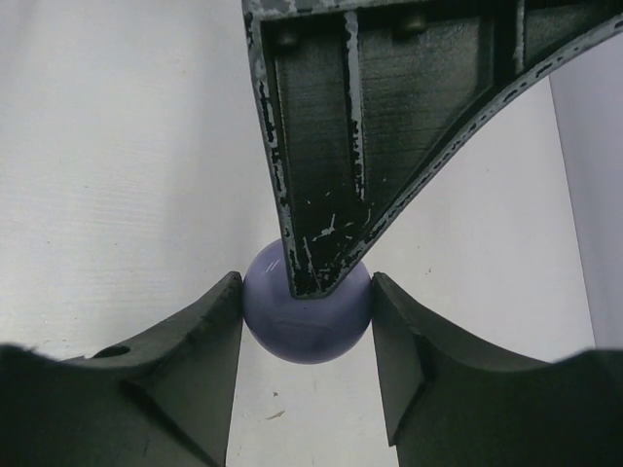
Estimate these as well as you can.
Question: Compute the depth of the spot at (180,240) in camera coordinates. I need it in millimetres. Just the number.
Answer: 299

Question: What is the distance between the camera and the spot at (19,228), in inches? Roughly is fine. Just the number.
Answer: 10

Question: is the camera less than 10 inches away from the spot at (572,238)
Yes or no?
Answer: No.

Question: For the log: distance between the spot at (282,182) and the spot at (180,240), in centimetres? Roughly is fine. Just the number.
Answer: 22

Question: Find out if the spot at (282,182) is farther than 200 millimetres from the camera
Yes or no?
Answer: No.

